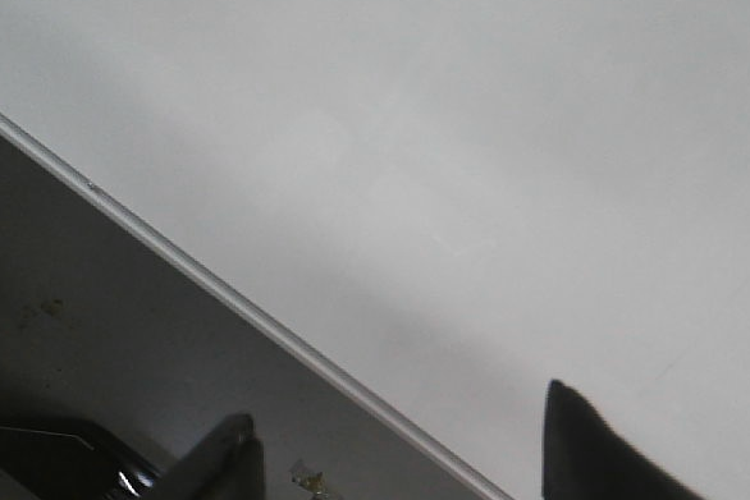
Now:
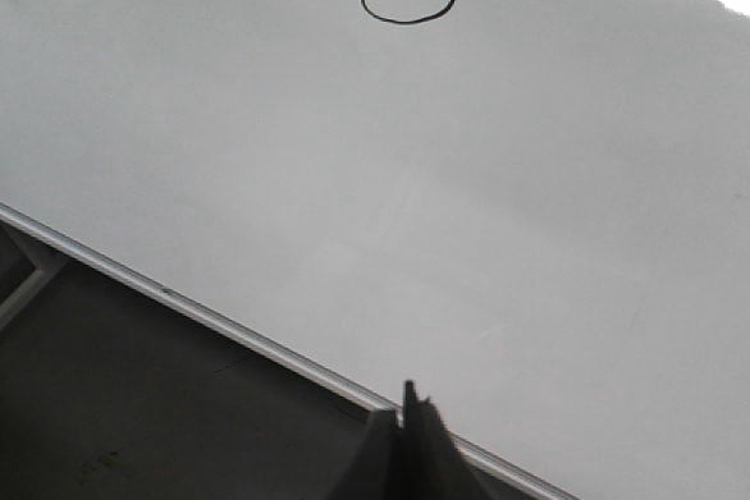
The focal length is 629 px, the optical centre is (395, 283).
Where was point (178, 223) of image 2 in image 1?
[111, 110]
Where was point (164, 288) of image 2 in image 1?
[91, 185]
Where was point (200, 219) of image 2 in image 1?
[139, 112]
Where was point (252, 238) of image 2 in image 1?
[205, 153]
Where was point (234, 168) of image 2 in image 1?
[188, 56]
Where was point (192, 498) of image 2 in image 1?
[139, 361]
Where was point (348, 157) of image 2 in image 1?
[343, 79]
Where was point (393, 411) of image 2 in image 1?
on the gripper
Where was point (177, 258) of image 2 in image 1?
[108, 154]
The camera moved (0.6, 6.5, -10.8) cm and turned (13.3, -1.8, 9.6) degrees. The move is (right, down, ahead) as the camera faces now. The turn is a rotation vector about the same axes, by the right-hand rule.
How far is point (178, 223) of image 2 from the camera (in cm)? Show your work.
Match in image 1: (111, 110)
Lens distortion: small
Without the rotation = (111, 110) rotated by (-13.3, 1.8, -9.6) degrees = (130, 306)
Disparity in y = 306 - 223 = 83 px
Pixels from centre = 306 - 283 = 23 px
Depth = (focal length * move down - pixels from centre * move ahead) / disparity = (629 * 6.5 - 23 * (-10.8)) / 83 = (4088.5 - (-248.4)) / 83 = 4336.9 / 83 = 52.3 cm
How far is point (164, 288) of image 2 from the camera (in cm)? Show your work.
Match in image 1: (91, 185)
Lens distortion: small
Without the rotation = (91, 185) rotated by (-13.3, 1.8, -9.6) degrees = (115, 381)
Disparity in y = 381 - 288 = 93 px
Pixels from centre = 381 - 283 = 98 px
Depth = (focal length * move down - pixels from centre * move ahead) / disparity = (629 * 6.5 - 98 * (-10.8)) / 93 = (4088.5 - (-1058.4)) / 93 = 5146.9 / 93 = 55.3 cm
